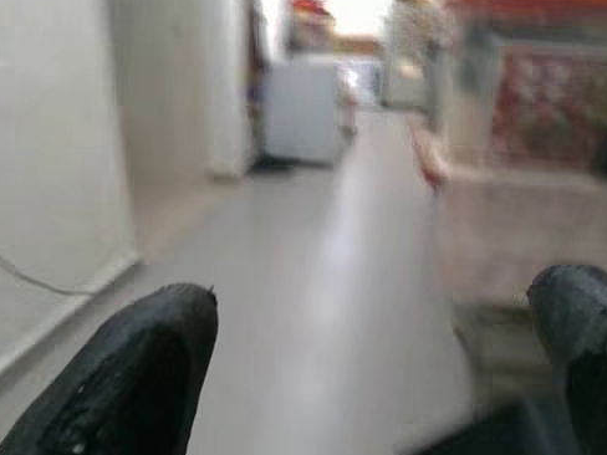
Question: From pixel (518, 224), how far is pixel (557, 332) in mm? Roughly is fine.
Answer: 809 millimetres

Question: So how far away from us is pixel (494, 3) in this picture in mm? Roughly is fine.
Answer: 772 millimetres

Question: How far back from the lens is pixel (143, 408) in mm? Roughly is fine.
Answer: 70 millimetres

